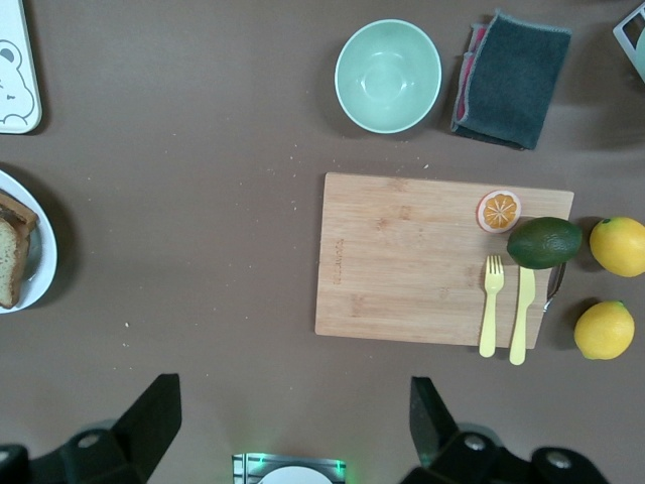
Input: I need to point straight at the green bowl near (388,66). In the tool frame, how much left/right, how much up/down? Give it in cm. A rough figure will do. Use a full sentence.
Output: To line the gripper up with the green bowl near (388,66) in its own frame, it should move 9 centimeters to the right and 24 centimeters up.
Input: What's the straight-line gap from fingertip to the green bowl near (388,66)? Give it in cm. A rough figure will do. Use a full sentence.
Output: The green bowl is located 42 centimeters from the end effector's fingertips.
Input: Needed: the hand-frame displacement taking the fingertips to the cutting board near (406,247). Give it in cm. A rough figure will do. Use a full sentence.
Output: Reaching the cutting board means the fingers travel 13 centimeters to the right, 1 centimeter up and 37 centimeters forward.
